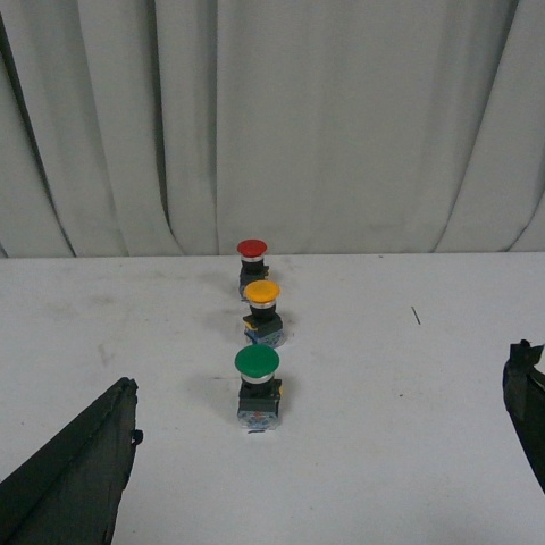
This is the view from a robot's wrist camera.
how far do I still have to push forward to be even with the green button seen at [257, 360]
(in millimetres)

I'd say 223 millimetres.

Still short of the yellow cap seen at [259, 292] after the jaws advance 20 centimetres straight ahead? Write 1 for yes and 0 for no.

1

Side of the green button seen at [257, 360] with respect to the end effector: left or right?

I'd say left.

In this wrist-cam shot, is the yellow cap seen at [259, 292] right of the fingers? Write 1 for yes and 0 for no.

0

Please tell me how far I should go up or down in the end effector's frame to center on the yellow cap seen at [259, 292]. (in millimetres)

The gripper should go 186 millimetres down.

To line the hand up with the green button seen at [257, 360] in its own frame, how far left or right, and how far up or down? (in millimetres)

Move 16 millimetres left and 184 millimetres down.

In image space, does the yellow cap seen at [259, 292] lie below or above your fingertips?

The yellow cap seen at [259, 292] appears above the fingertips in the image.

